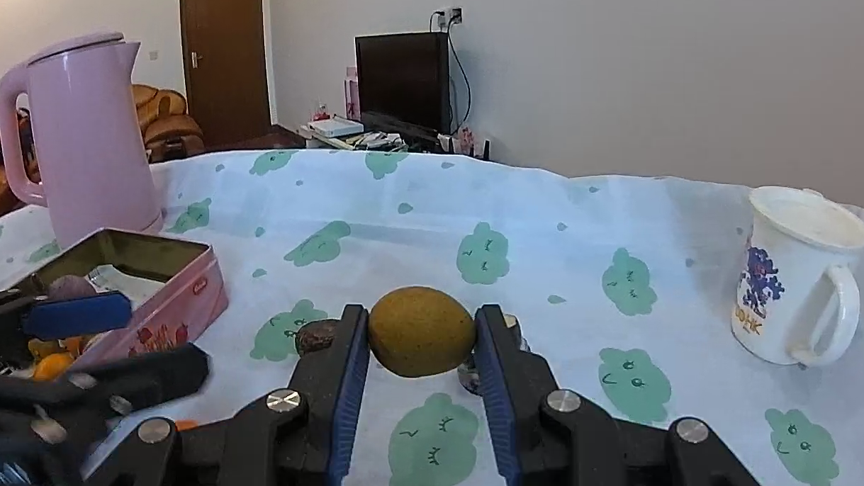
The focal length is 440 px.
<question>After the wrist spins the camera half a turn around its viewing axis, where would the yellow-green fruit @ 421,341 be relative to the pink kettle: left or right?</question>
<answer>Left.</answer>
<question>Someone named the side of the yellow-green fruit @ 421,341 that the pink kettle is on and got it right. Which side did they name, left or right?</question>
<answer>Left.</answer>
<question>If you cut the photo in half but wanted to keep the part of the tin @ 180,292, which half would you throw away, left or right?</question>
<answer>Right.</answer>
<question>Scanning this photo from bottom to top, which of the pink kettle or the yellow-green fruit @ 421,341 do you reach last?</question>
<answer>The pink kettle.</answer>
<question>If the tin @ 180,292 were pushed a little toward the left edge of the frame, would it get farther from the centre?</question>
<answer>Yes.</answer>
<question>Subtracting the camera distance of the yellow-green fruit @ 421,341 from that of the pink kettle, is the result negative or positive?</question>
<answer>Positive.</answer>
